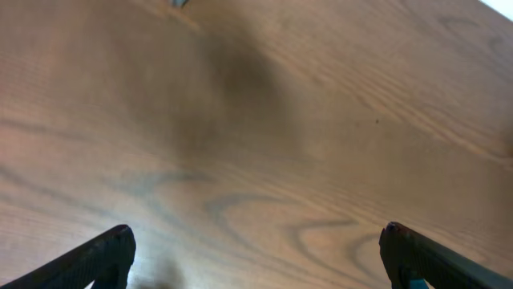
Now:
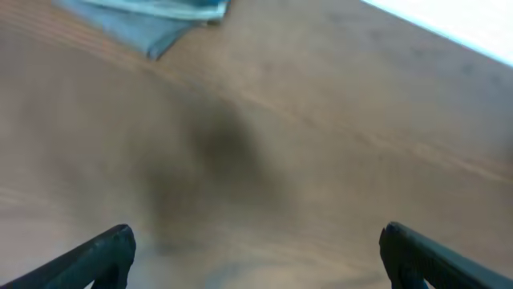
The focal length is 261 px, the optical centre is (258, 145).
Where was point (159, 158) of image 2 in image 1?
[180, 102]
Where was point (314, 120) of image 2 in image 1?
[323, 81]
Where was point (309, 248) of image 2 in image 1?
[300, 191]
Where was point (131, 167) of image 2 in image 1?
[157, 107]
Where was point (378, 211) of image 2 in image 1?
[365, 169]
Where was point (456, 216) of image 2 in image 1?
[434, 182]
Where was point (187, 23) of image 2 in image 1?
out of view
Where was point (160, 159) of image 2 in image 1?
[182, 102]
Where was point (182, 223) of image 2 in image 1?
[197, 158]
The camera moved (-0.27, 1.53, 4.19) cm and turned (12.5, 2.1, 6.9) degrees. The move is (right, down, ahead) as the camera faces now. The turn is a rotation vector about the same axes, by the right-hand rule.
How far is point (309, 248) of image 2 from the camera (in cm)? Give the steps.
In image 1: (300, 191)
Lens distortion: small
Without the rotation = (300, 191) rotated by (-12.5, -2.1, -6.9) degrees = (302, 247)
Shift in x = 302 - 309 = -7 px, too small to triangulate
Depth by eye: about 29.4 cm
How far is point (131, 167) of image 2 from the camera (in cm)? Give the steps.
In image 1: (157, 107)
Lens distortion: small
Without the rotation = (157, 107) rotated by (-12.5, -2.1, -6.9) degrees = (146, 177)
Shift in x = 146 - 131 = 15 px
Pixels from centre = 146 - 258 = -112 px
Depth = (focal length * move right - pixels from centre * move ahead) / shift = (261 * (-0.27) - (-112) * 4.19) / 15 = (-70.47 - (-469.28)) / 15 = 398.81 / 15 = 26.6 cm
